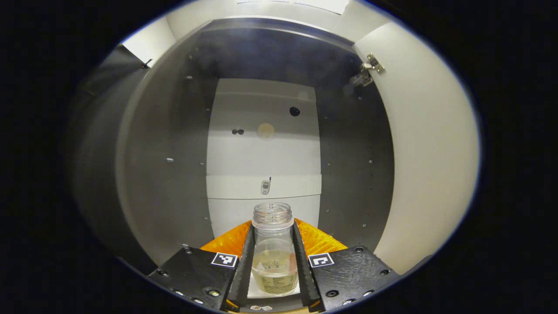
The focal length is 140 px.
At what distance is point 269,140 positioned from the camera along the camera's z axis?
395 mm

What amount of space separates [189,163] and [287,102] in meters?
0.352

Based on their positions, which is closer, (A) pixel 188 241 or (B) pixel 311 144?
(A) pixel 188 241

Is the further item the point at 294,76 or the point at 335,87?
the point at 294,76

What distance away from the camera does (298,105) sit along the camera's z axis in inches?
16.86

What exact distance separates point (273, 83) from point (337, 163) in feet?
1.188

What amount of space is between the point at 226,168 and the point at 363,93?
39.1 cm

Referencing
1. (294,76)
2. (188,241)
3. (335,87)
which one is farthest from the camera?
(294,76)

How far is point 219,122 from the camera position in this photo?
1.198 ft

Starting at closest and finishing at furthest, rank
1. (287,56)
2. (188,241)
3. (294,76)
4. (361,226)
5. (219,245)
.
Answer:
(219,245) < (188,241) < (361,226) < (287,56) < (294,76)

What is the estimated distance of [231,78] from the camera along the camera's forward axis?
0.383m

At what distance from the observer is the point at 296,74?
1.189ft

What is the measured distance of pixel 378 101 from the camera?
0.185 meters

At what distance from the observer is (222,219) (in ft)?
1.129

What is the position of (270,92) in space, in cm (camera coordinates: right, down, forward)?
(-2.3, -24.4, 41.0)

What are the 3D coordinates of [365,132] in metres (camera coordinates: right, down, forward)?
(0.173, -0.058, 0.234)

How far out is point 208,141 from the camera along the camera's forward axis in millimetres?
355

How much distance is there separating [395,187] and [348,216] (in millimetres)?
154

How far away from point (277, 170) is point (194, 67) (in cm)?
35.7

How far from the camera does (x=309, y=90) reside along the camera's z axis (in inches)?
17.52

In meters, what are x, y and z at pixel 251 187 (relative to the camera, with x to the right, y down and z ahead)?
(-0.072, 0.091, 0.370)

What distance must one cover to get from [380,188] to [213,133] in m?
0.423
